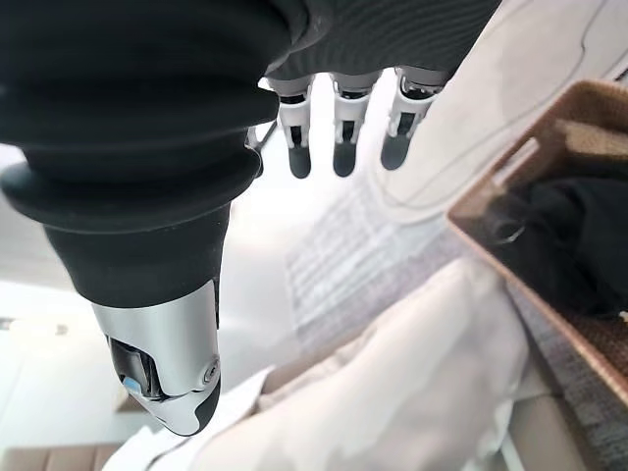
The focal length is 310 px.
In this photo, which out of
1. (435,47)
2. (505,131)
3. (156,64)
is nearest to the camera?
(156,64)

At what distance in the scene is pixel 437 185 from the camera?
2.811 ft

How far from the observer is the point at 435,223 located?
832 millimetres

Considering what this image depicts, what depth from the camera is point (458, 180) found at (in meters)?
0.806

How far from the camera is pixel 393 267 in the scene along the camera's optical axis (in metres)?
0.905

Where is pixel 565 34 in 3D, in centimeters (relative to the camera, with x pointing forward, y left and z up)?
(67.3, -58.9, 48.1)

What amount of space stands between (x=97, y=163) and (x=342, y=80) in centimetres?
10.8

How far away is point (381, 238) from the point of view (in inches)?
38.57

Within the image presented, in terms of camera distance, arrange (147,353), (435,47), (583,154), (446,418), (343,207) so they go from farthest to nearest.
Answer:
(343,207) > (583,154) > (446,418) > (435,47) > (147,353)

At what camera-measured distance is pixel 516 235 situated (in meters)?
0.414

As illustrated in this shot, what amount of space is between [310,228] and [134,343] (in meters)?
1.304

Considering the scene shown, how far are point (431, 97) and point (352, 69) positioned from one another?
0.048 meters

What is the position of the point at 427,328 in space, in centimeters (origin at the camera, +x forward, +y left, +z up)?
(44.9, -18.4, -11.3)

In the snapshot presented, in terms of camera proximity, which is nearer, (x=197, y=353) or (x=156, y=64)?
(x=156, y=64)

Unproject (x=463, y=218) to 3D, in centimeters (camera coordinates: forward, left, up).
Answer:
(54.3, -28.7, 5.7)

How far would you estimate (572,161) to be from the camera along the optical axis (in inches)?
19.69

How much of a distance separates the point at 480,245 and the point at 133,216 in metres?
0.533

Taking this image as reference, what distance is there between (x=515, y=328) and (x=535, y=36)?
742 mm

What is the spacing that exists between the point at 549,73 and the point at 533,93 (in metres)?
0.049

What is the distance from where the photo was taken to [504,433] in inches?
14.94

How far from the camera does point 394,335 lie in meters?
0.471

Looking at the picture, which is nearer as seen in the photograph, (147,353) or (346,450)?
(147,353)

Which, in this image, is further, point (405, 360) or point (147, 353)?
point (405, 360)
